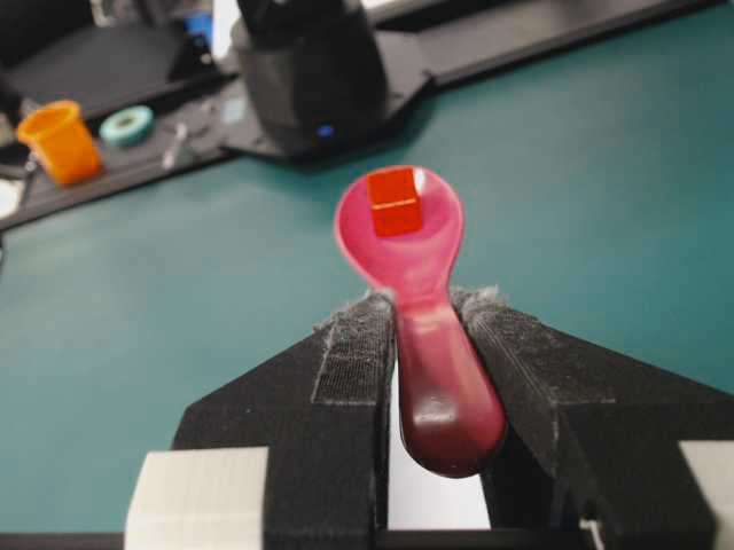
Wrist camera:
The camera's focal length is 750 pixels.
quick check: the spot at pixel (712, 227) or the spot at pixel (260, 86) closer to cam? spot at pixel (712, 227)
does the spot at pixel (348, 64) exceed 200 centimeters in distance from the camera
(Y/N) N
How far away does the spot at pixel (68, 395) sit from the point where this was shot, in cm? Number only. 50.6
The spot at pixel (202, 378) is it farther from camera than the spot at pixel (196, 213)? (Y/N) N
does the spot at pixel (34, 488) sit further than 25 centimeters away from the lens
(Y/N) Y
